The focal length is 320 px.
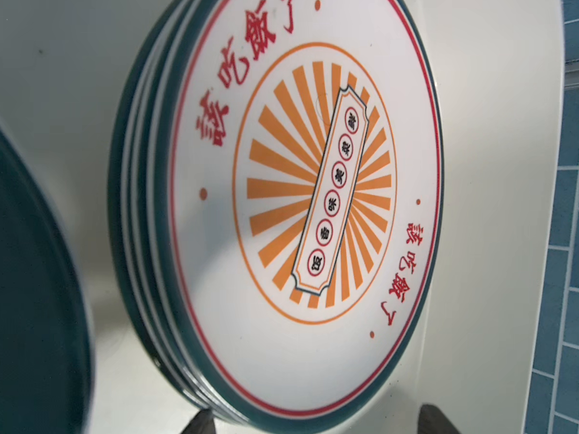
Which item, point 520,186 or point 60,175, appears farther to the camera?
point 520,186

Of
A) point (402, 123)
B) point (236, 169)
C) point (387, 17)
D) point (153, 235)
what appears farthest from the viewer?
point (402, 123)

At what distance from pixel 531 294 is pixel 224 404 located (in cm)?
21.9

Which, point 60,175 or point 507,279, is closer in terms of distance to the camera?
point 60,175

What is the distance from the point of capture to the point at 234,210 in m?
0.108

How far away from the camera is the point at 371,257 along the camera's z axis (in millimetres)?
168

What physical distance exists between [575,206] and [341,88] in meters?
0.584

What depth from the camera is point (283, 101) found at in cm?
12.3

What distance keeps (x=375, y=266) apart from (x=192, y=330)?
0.358ft

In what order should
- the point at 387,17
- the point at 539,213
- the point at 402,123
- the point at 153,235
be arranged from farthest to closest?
1. the point at 539,213
2. the point at 402,123
3. the point at 387,17
4. the point at 153,235

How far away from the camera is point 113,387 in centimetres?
10.5

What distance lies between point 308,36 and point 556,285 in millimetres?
636

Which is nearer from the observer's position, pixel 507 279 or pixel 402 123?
pixel 402 123

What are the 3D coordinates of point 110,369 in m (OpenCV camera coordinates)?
(-0.056, 0.045, 0.105)

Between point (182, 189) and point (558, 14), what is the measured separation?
0.205 metres

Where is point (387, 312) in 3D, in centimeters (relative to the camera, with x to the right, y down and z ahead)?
(5.6, 5.2, 17.9)

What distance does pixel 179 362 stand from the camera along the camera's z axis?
9.3cm

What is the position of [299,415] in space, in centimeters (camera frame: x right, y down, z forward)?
(0.4, 7.5, 12.7)

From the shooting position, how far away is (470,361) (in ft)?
0.746

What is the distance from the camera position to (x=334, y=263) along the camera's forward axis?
0.494 ft

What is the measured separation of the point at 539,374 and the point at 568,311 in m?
0.126

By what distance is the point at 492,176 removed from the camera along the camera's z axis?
0.224 m

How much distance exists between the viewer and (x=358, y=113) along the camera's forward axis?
152 millimetres
